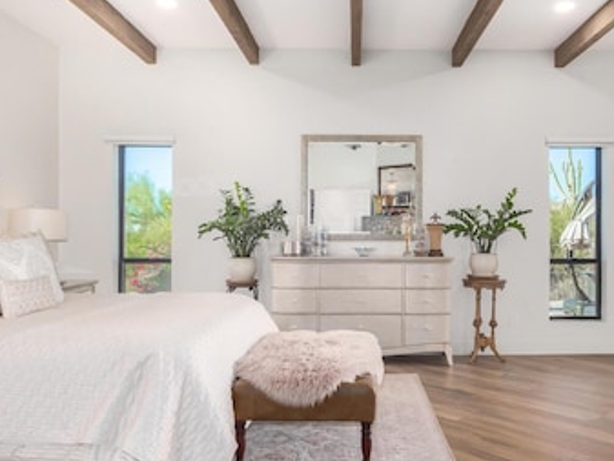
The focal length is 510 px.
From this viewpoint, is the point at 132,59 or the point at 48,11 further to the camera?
the point at 132,59

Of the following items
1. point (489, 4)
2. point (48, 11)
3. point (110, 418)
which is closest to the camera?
point (110, 418)

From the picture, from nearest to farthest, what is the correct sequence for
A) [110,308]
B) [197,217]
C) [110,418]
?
[110,418], [110,308], [197,217]

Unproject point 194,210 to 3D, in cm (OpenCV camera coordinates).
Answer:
(-109, -20, 517)

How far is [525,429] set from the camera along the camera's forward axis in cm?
294

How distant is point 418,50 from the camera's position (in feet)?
16.3

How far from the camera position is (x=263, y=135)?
5111 millimetres

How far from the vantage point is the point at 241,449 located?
2461 millimetres

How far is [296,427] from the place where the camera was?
10.1 ft

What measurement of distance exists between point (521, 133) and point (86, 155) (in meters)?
4.30

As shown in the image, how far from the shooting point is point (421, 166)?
16.3ft

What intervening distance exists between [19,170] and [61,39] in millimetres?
1328

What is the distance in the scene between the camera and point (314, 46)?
16.3 ft

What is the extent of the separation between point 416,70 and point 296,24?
1307 mm

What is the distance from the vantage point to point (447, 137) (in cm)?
495

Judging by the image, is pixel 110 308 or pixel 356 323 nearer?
pixel 110 308

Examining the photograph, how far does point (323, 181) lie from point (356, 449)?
286cm

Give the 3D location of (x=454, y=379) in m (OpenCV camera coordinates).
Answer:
(1.20, 1.20, 4.01)

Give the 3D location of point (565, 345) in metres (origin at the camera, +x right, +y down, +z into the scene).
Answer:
(2.55, 1.13, 4.79)

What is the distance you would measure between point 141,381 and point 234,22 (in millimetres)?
3057

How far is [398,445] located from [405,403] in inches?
27.6

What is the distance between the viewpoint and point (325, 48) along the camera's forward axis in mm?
5017
